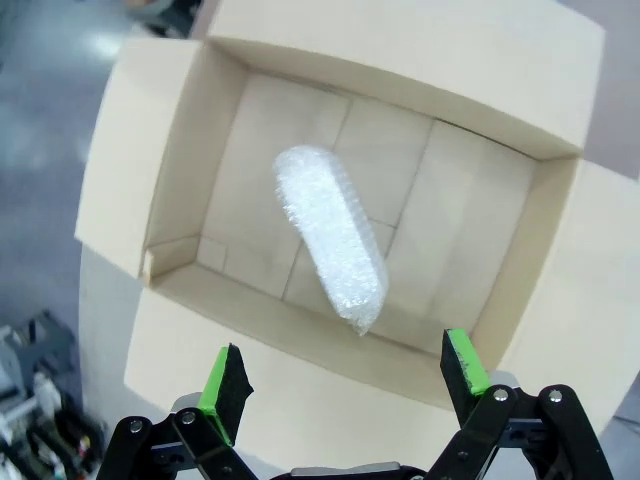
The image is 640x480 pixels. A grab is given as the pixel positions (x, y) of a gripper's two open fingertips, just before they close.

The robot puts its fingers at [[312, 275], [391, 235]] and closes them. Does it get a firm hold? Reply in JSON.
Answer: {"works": true}

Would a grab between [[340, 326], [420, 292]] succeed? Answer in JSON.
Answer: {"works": false, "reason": "slips"}

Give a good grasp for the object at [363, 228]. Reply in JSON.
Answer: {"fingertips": [[306, 260], [388, 226]]}

